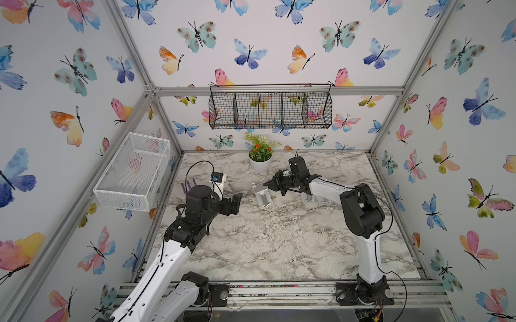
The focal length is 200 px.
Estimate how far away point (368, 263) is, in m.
0.618
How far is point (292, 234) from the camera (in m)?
0.908
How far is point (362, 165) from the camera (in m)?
1.170
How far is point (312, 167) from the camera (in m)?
1.160
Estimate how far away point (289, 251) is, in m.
0.864
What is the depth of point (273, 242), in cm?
88.8
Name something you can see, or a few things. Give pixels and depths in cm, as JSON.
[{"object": "white flower pot", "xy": [258, 167], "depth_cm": 108.2}, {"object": "green artificial plant", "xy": [262, 150], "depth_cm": 98.3}]
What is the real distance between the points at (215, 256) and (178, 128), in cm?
72.2
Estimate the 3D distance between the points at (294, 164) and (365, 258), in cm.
39.2
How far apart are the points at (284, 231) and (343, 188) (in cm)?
40.3
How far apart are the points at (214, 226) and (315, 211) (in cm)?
48.4
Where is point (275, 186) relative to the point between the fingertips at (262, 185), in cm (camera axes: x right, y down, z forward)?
5.6, 0.0, -6.1
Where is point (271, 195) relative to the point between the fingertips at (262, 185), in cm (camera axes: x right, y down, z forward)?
4.0, 6.0, 10.3
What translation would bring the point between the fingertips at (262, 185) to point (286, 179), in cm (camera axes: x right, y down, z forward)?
10.0, -2.9, -7.5
